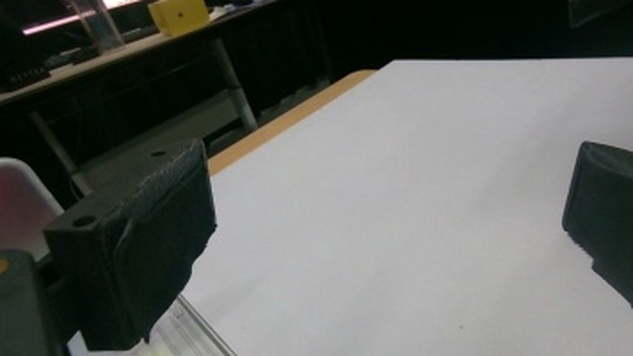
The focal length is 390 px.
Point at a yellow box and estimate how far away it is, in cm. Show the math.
Pixel: (180, 13)
Edges: (155, 22), (204, 6)
Size in pixels = √((204 - 155)² + (22 - 6)²) = 52 px
Real size ≈ 16.6 cm
Depth = focal length · real size / size in pixels = 390 · 16.6 / 52 = 124.5 cm
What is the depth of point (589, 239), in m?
0.08
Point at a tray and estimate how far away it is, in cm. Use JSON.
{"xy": [192, 353], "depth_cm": 25.3}
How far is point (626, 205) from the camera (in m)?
0.07
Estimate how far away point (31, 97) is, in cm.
87.2
